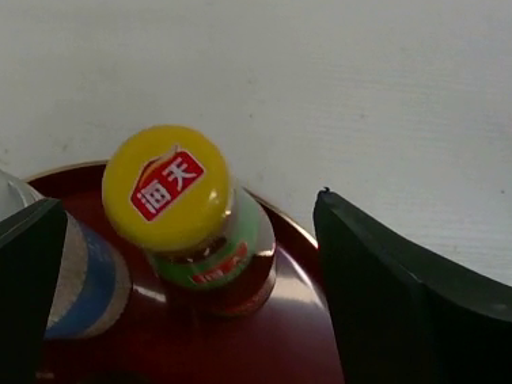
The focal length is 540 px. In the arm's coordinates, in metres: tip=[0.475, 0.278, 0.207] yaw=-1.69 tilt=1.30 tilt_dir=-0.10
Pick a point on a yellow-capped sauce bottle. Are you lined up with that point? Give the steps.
Yellow-capped sauce bottle: at (167, 186)
Going straight down, the gripper lands at: (188, 208)
Gap right in the image ≈ -0.004 m
Gap up in the image ≈ 0.002 m
Image right, in the arm's axes = (cos(yaw), sin(yaw)) = (cos(-1.69), sin(-1.69)) = (-0.119, -0.993)
Image up, in the arm's axes = (-sin(yaw), cos(yaw)) = (0.993, -0.119)
Move = gap right × image right + gap up × image up = -0.004 × (-0.119, -0.993) + 0.002 × (0.993, -0.119) = (0.002, 0.004) m
Goal = tip + move = (0.475, 0.278) + (0.002, 0.004) = (0.477, 0.282) m
Distance to move = √(0.002² + 0.004²) = 0.004 m
Lined up (within 0.02 m)? 0.004 < 0.02, so yes
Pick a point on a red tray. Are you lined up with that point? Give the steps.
Red tray: at (246, 379)
Going straight down, the gripper lands at: (188, 208)
Gap right in the image ≈ 0.009 m
Gap up in the image ≈ -0.043 m
Image right, in the arm's axes = (cos(yaw), sin(yaw)) = (cos(-1.69), sin(-1.69)) = (-0.119, -0.993)
Image up, in the arm's axes = (-sin(yaw), cos(yaw)) = (0.993, -0.119)
Move = gap right × image right + gap up × image up = 0.009 × (-0.119, -0.993) + (-0.043) × (0.993, -0.119) = (-0.044, -0.004) m
Goal = tip + move = (0.475, 0.278) + (-0.044, -0.004) = (0.431, 0.274) m
Distance to move = √((-0.044)² + (-0.004)²) = 0.044 m
Lined up (within 0.02 m)? 0.044 ≥ 0.02, so no
